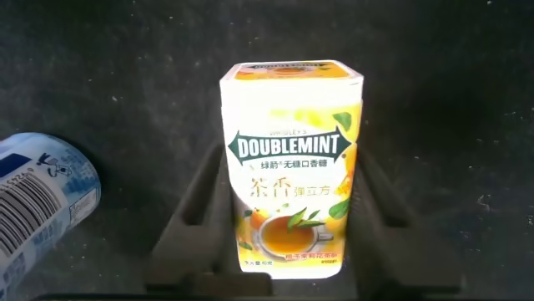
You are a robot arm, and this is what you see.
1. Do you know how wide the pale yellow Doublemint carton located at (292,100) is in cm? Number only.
4.6
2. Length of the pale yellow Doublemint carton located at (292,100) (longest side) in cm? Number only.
9.0
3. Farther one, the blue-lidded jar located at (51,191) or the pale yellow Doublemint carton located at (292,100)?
blue-lidded jar
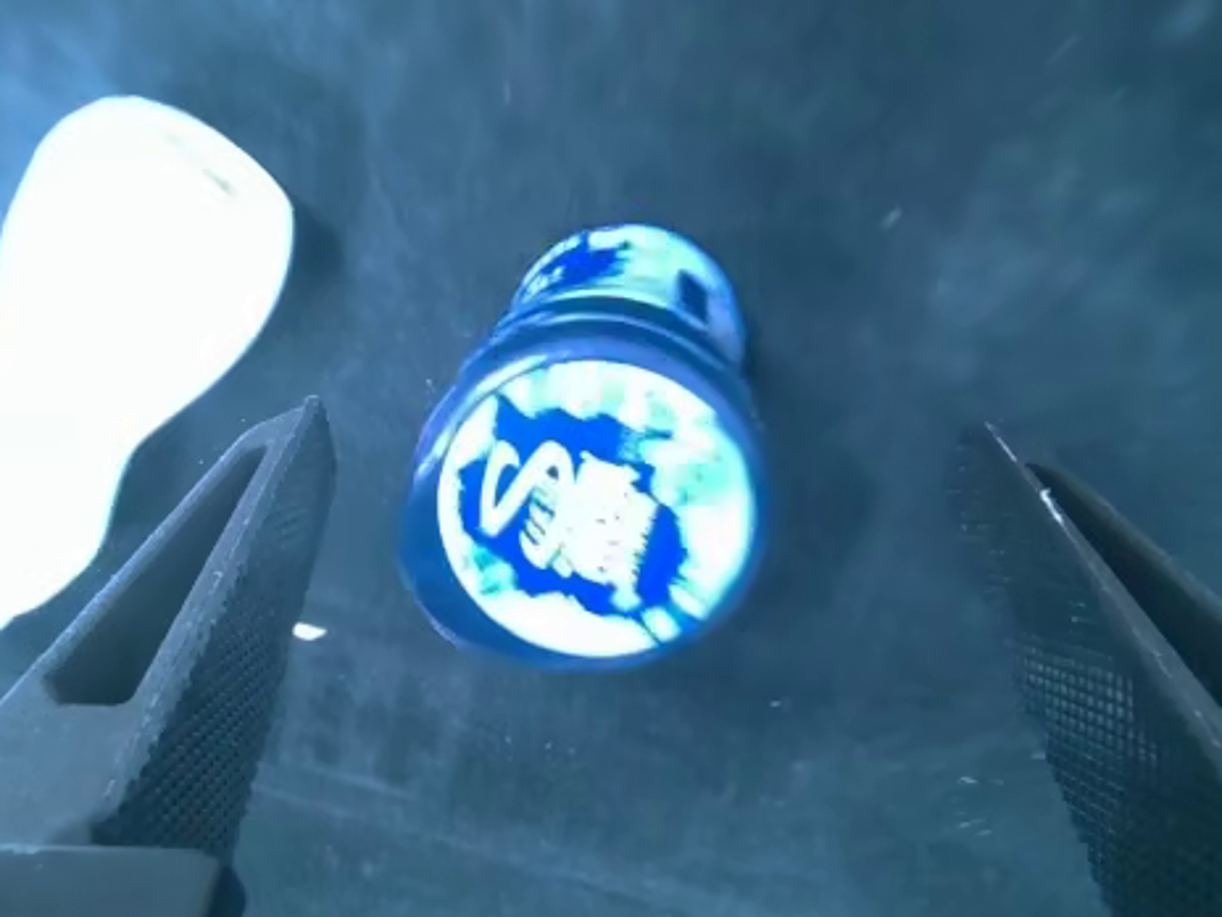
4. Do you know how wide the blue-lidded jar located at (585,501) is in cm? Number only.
4.4
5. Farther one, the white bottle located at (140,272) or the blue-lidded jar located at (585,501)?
white bottle
